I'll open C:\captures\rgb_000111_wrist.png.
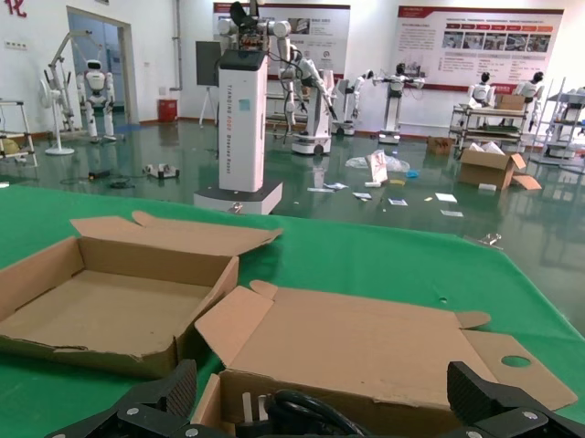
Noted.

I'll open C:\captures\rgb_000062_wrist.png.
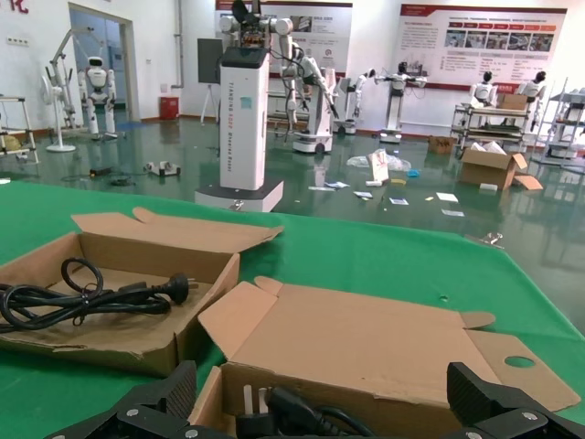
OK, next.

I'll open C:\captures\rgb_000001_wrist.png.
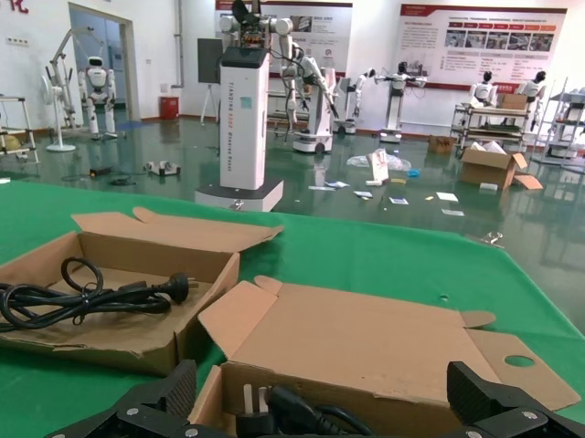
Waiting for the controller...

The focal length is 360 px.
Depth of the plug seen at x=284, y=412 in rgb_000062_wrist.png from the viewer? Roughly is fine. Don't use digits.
Twenty-six centimetres
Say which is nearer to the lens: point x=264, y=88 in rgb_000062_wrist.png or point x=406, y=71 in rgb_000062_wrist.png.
Point x=264, y=88 in rgb_000062_wrist.png
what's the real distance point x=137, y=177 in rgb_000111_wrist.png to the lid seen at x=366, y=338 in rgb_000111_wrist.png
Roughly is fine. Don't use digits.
Four hundred thirteen centimetres
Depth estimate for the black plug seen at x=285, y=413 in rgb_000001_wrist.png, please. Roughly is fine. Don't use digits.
Twenty-six centimetres
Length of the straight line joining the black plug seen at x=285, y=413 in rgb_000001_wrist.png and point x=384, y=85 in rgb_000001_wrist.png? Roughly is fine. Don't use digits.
Seven hundred twenty-nine centimetres
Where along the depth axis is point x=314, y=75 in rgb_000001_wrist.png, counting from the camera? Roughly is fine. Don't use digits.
Five hundred twenty-seven centimetres
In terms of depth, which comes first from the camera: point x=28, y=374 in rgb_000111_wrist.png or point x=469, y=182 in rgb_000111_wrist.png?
Point x=28, y=374 in rgb_000111_wrist.png
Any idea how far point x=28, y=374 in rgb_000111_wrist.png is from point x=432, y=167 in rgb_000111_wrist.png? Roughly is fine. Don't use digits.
Five hundred fifty-one centimetres
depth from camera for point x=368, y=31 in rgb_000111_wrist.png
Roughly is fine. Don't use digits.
Six hundred sixty-one centimetres
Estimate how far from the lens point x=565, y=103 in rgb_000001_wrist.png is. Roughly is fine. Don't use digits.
Five hundred forty-one centimetres
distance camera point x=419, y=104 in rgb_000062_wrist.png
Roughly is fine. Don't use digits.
Six hundred seventy-four centimetres
